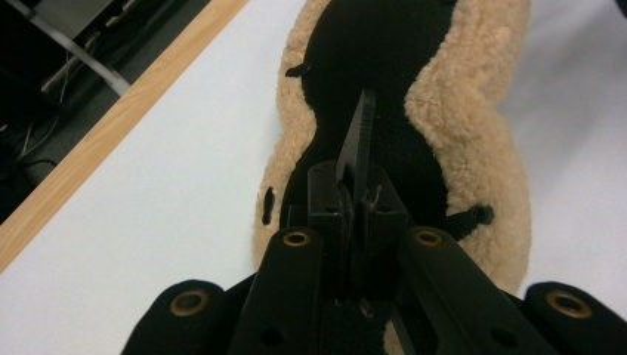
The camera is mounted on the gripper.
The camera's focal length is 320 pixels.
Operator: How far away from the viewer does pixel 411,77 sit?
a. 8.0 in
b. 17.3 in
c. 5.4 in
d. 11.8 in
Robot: c.
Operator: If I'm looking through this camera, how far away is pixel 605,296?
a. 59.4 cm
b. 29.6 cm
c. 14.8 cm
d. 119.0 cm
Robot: c.
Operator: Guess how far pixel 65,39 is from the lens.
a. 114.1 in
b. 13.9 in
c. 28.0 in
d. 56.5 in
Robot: d.
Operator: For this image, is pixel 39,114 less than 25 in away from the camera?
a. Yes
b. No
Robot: b.
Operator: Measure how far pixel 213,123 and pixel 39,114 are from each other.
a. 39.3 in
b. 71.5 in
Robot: b.
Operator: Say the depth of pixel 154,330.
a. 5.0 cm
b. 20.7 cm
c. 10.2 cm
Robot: a.
